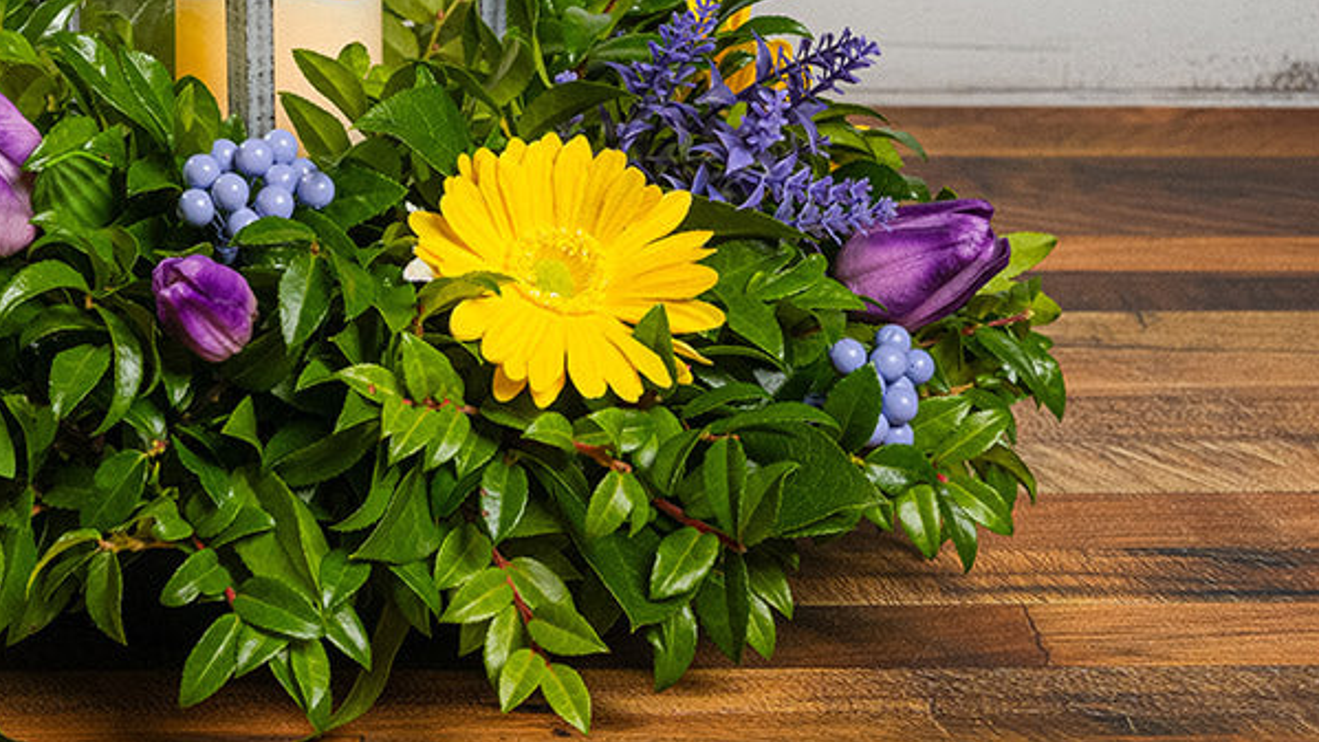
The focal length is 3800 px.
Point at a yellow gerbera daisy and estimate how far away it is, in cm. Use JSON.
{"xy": [567, 267], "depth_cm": 117.3}
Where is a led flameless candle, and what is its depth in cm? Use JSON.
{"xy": [296, 25], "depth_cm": 124.0}
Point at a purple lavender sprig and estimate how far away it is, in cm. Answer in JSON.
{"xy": [745, 124], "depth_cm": 123.9}
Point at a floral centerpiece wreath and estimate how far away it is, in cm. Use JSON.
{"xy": [280, 331], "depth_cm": 114.9}
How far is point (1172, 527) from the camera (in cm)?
130.8
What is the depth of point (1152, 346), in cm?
150.2
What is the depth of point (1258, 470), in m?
1.36
